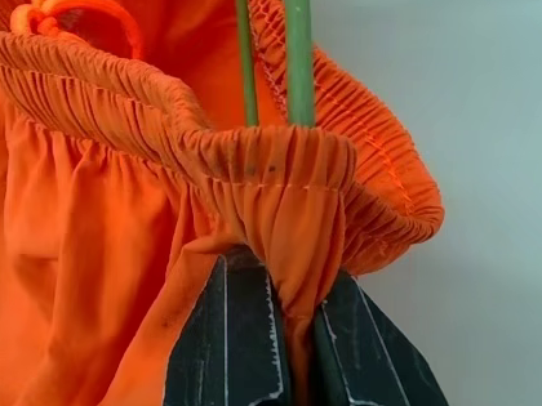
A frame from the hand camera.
| further back: the spot at pixel column 434, row 380 or the spot at pixel column 67, row 333 | spot at pixel column 67, row 333 |
| the spot at pixel column 316, row 361 z-depth (centimetres) | 6.7 |
| greater camera distance (the spot at pixel column 349, row 299, the spot at pixel column 172, row 319) | spot at pixel column 172, row 319 |
| proximity winner the spot at pixel column 311, row 297 vs the spot at pixel column 96, row 331 | spot at pixel column 311, row 297 |
| Distance (the spot at pixel column 434, row 380, the spot at pixel column 316, row 361) (centimetres) | 1.5 |
| straight-line distance the spot at pixel column 96, row 331 to the spot at pixel column 349, row 299 (centimetres) | 7.1 |
